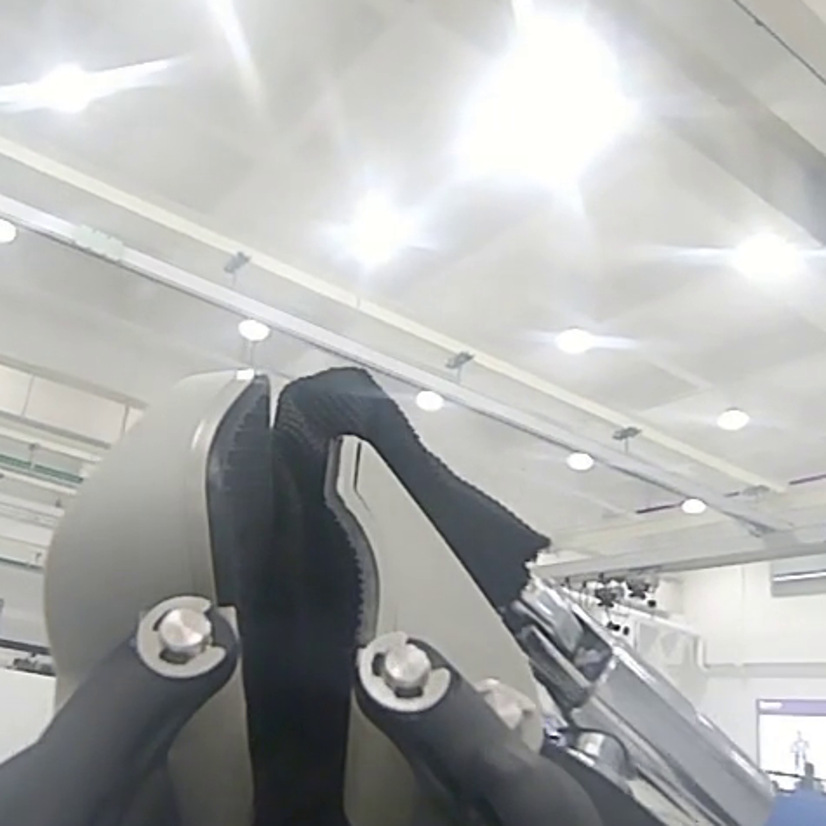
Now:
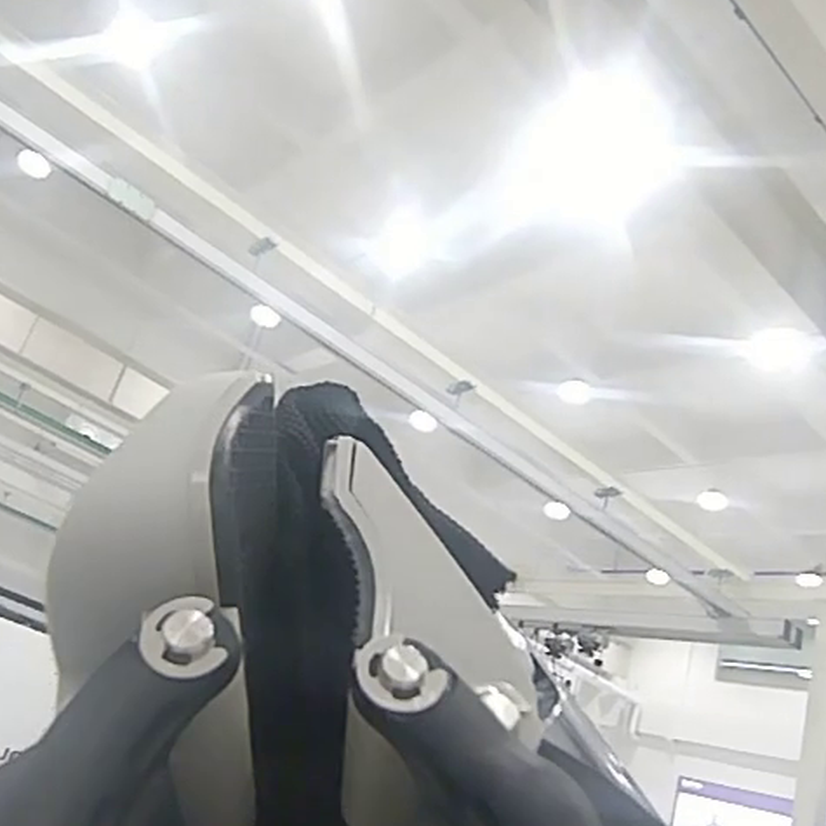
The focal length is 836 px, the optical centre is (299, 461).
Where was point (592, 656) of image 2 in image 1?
[644, 598]
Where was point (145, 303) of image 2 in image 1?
[133, 341]
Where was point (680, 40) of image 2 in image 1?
out of view
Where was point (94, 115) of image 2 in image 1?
[48, 170]
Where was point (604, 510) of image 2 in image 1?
[626, 452]
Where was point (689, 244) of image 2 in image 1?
[656, 172]
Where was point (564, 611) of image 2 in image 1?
[607, 559]
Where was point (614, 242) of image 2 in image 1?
[582, 186]
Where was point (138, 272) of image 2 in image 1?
[120, 312]
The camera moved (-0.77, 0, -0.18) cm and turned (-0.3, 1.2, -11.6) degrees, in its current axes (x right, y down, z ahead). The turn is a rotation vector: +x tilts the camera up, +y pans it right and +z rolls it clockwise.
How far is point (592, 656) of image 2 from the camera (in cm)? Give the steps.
Match in image 1: (644, 598)
Lens distortion: small
With the camera's turn undone = (644, 598) rotated by (0.3, -1.2, 11.6) degrees = (590, 657)
Parallax in x = 590 - 592 = -2 px, too small to triangulate
Depth ≈ 823.9 cm
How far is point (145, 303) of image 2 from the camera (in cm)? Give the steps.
Match in image 1: (133, 341)
Lens distortion: small
With the camera's turn undone = (133, 341) rotated by (0.3, -1.2, 11.6) degrees = (143, 303)
Parallax in x = 143 - 145 = -2 px, too small to triangulate
Depth ≈ 689.9 cm
